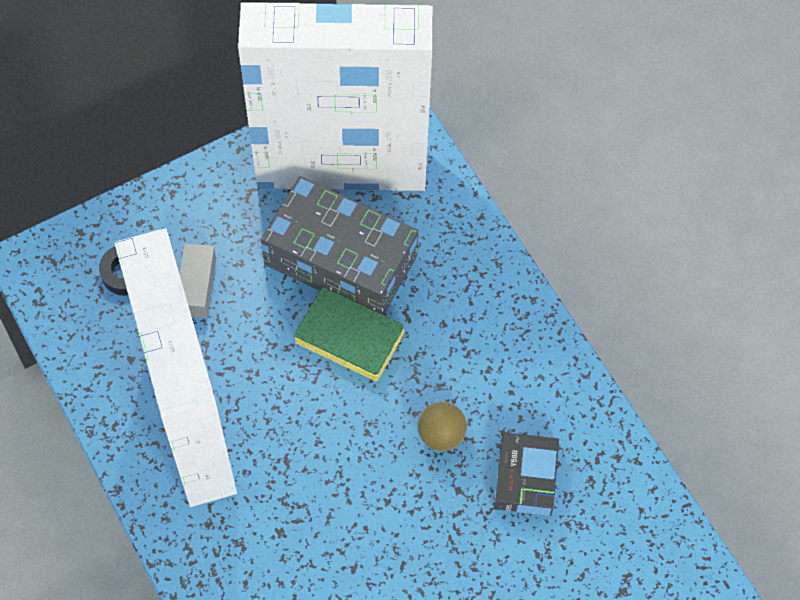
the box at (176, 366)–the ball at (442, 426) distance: 36 cm.
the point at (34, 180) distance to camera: 231 cm.
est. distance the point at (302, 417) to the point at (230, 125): 66 cm.
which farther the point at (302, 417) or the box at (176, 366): The point at (302, 417).
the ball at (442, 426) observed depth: 189 cm.
